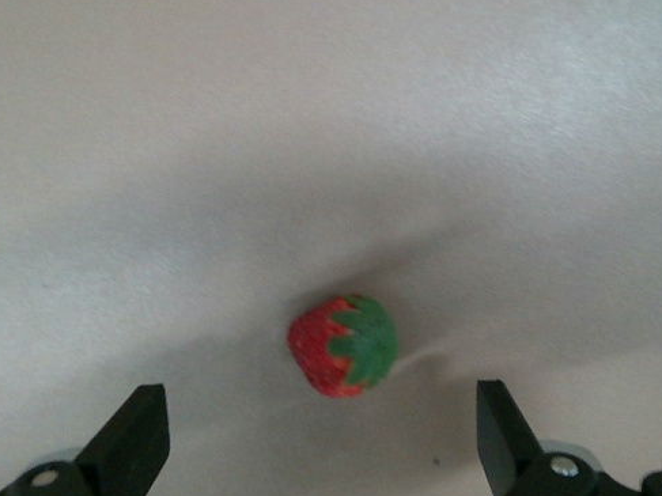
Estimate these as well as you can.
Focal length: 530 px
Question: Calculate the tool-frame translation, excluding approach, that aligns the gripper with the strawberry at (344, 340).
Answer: Aiming the tool tip at the strawberry at (344, 340) without moving forward requires 1 cm to the right and 2 cm up.

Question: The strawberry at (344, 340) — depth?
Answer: From the viewpoint of this photo, the strawberry at (344, 340) is 16 cm away.

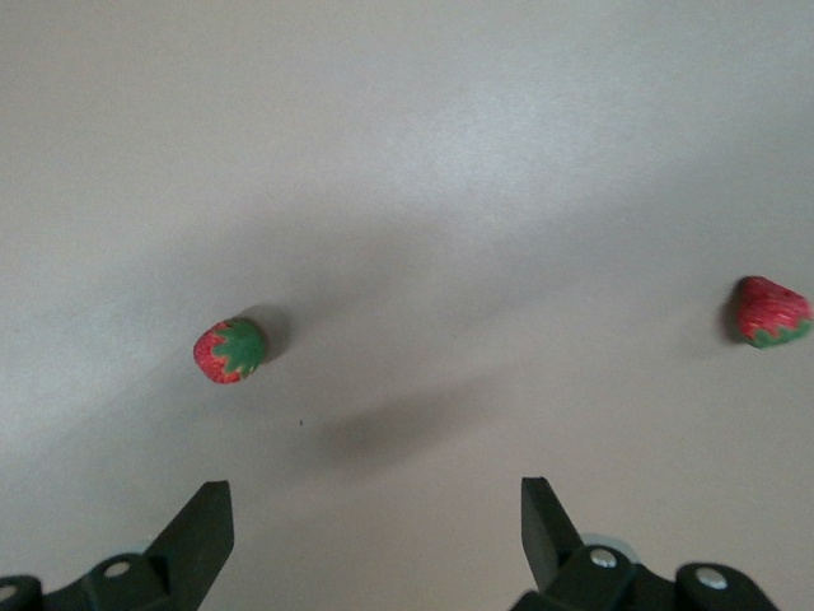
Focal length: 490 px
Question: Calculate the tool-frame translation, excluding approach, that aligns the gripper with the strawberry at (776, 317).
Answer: Aiming the tool tip at the strawberry at (776, 317) without moving forward requires 19 cm to the right and 5 cm up.

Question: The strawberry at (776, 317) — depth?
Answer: From the viewpoint of this photo, the strawberry at (776, 317) is 24 cm away.

